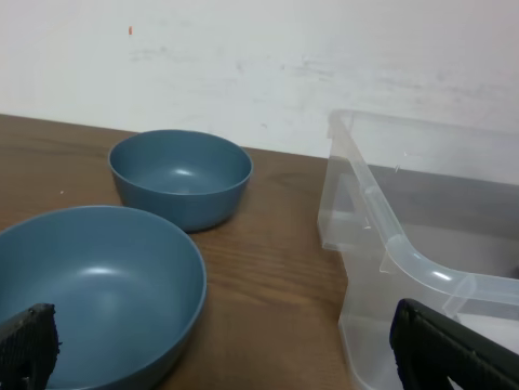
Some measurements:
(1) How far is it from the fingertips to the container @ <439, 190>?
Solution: 42.2cm
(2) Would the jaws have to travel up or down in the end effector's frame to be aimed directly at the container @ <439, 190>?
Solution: down
